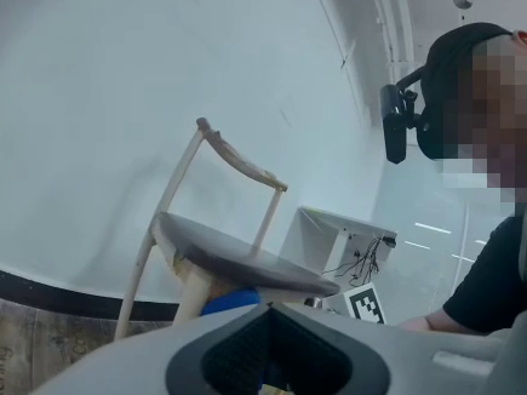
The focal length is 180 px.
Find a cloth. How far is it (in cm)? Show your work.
Location: (233, 301)
Edge pixels: (203, 306), (258, 294)
Size in pixels = sqrt((258 - 203)^2 + (306 - 294)^2) = 56 px
Physical size: about 6.5 cm
Depth = focal length * physical size / size in pixels = 180 * 6.5 / 56 = 20.9 cm
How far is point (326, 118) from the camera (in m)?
1.241
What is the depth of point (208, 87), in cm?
55.7
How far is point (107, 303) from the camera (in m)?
0.443
